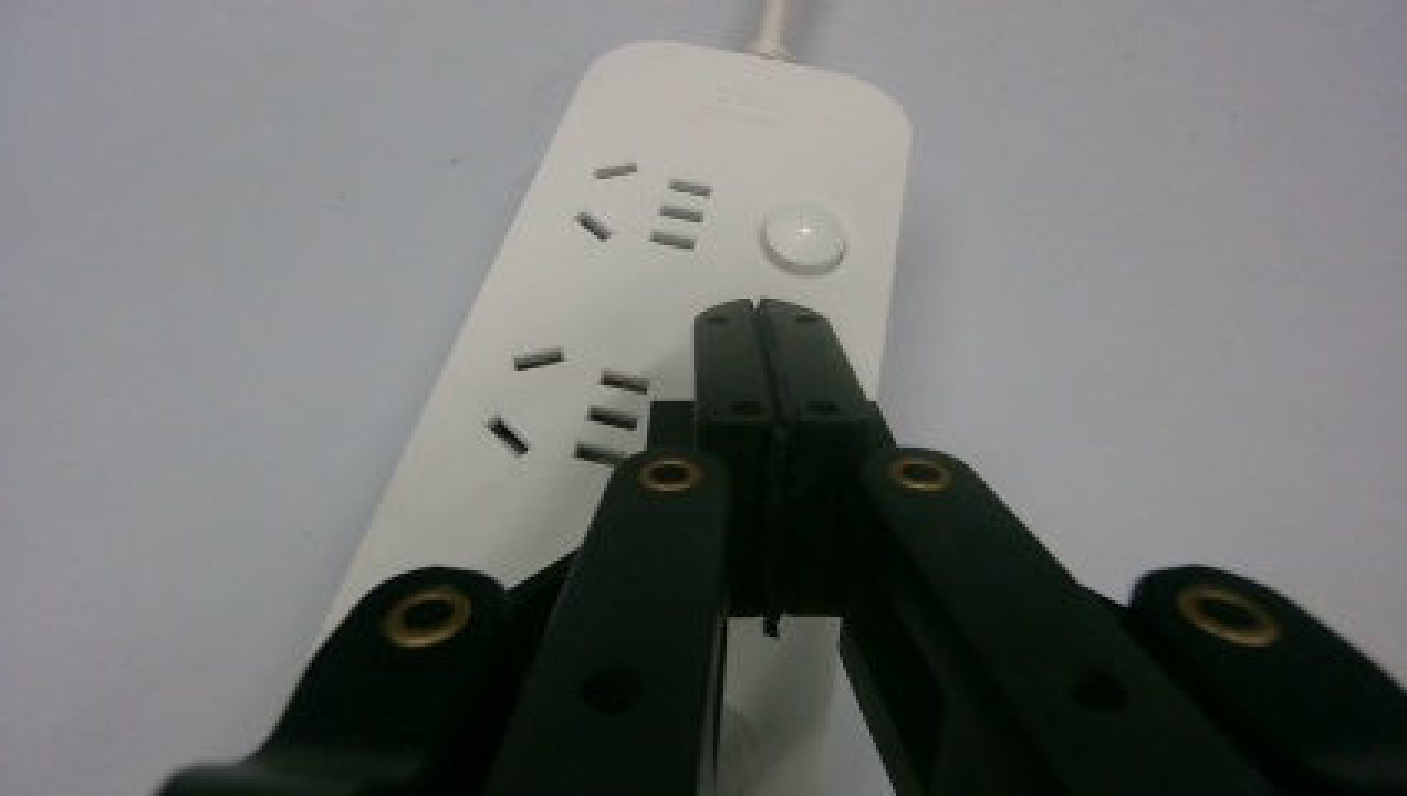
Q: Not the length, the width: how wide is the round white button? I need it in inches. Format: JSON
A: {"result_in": 0.6}
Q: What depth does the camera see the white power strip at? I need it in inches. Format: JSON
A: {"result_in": 5.4}
